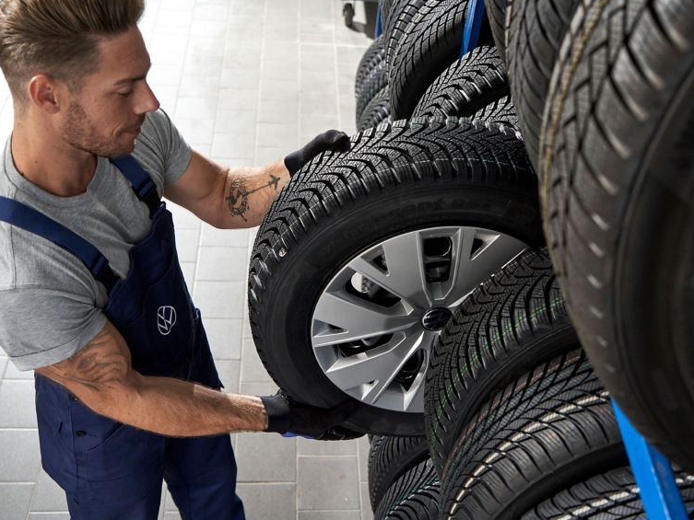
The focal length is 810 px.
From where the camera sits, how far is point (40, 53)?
1616 mm

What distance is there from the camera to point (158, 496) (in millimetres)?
2351

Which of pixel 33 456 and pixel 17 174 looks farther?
pixel 33 456

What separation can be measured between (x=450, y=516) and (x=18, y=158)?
1.17 meters

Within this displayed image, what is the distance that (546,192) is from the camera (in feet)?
2.87

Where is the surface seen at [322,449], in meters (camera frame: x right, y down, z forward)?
(-0.10, 0.75, 3.20)

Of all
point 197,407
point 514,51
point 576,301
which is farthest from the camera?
point 197,407

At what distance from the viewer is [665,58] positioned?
27.5 inches

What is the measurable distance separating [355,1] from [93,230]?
5228 mm

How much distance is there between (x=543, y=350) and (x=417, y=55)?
51.1 inches

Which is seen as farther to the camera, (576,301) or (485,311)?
(485,311)

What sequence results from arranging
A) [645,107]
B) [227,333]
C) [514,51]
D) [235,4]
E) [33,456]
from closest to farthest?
[645,107], [514,51], [33,456], [227,333], [235,4]

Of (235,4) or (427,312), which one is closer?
(427,312)

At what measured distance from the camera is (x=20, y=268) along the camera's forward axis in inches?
66.5

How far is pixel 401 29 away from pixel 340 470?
65.2 inches

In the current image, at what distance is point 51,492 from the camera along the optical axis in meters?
2.97

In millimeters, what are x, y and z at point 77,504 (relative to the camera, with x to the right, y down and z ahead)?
(-738, 673, 2215)

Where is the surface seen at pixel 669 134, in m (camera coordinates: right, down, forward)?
(0.28, -0.11, 0.71)

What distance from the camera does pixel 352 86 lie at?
5.50m

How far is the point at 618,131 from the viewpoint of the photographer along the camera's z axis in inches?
29.1

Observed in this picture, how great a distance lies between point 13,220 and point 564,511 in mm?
1221

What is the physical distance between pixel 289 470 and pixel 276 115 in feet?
8.78

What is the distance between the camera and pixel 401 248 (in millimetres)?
1800
